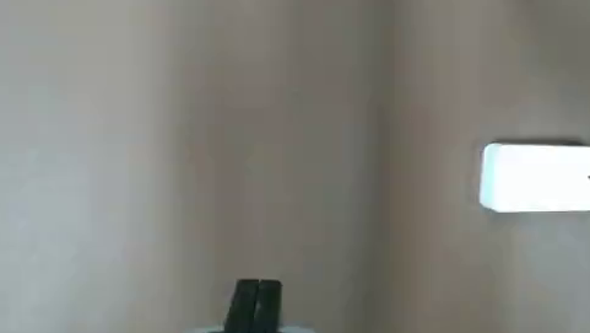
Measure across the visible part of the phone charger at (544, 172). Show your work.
Real span ≈ 8.7 cm
Edge pixels: (544, 145), (544, 210)
Span in the image = 210 - 145 = 65 px
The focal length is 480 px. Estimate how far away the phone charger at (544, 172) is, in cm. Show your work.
Distance from the camera = focal length · real span / span in the image = 480 · 8.7 / 65 = 64.2 cm
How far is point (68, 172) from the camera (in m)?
0.494
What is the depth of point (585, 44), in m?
0.656
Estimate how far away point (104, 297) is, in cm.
51.7
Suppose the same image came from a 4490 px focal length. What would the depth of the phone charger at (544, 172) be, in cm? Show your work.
Distance from the camera = focal length · real span / span in the image = 4490 · 8.7 / 65 = 601.0 cm
